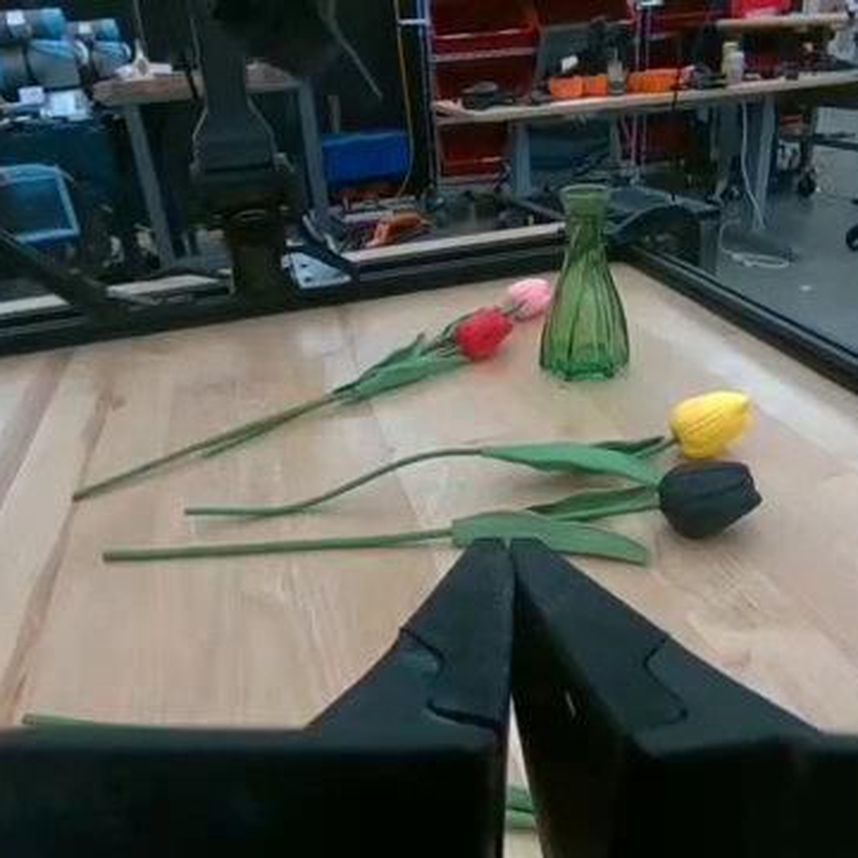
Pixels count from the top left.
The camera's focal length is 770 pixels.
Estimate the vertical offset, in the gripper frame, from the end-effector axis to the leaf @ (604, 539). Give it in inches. down: 4.9 inches
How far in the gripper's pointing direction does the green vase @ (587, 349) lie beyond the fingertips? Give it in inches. 16.9 inches
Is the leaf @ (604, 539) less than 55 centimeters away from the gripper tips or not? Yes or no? yes
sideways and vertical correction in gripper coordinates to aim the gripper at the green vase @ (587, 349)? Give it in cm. right: 9.2 centimeters / down: 7.9 centimeters
